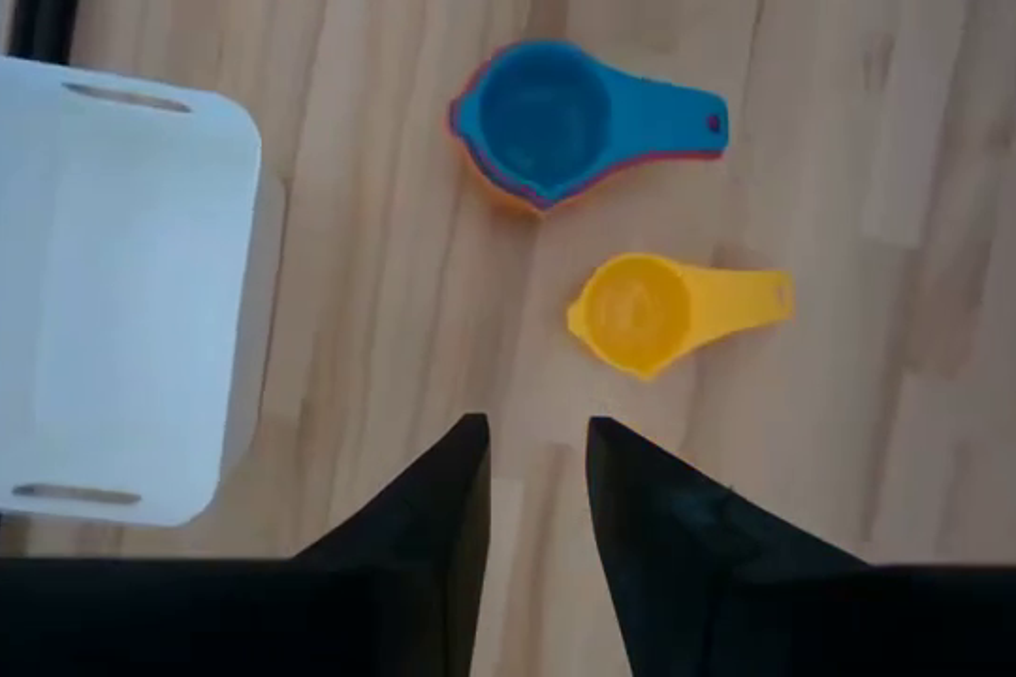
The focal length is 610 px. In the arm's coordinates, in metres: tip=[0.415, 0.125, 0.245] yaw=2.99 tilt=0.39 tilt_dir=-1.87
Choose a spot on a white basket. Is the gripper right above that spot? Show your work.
White basket: pixel (87, 422)
Going straight down, the gripper lands at: (488, 391)
Error right in the picture ≈ -0.224 m
Error up in the picture ≈ -0.016 m
Picture right, in the arm's axes = (cos(yaw), sin(yaw)) = (cos(2.99), sin(2.99)) = (-0.989, 0.151)
Picture up, in the arm's axes = (-sin(yaw), cos(yaw)) = (-0.151, -0.989)
Move = error right × picture right + error up × picture up = -0.224 × (-0.989, 0.151) + (-0.016) × (-0.151, -0.989) = (0.224, -0.018) m
New position = tip + move = (0.415, 0.125) + (0.224, -0.018) = (0.639, 0.107) m
Length of the move = √(0.224² + (-0.018)²) = 0.225 m
Lined up (within 0.02 m)? 0.225 ≥ 0.02, so no
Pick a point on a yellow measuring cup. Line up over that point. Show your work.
Yellow measuring cup: pixel (655, 307)
Going straight down, the gripper lands at: (488, 391)
Error right in the picture ≈ 0.097 m
Error up in the picture ≈ 0.049 m
Picture right, in the arm's axes = (cos(yaw), sin(yaw)) = (cos(2.99), sin(2.99)) = (-0.989, 0.151)
Picture up, in the arm's axes = (-sin(yaw), cos(yaw)) = (-0.151, -0.989)
Move = error right × picture right + error up × picture up = 0.097 × (-0.989, 0.151) + 0.049 × (-0.151, -0.989) = (-0.103, -0.034) m
New position = tip + move = (0.415, 0.125) + (-0.103, -0.034) = (0.312, 0.091) m
Length of the move = √((-0.103)² + (-0.034)²) = 0.108 m
Lined up before the move (within 0.02 m)? 0.108 ≥ 0.02, so no
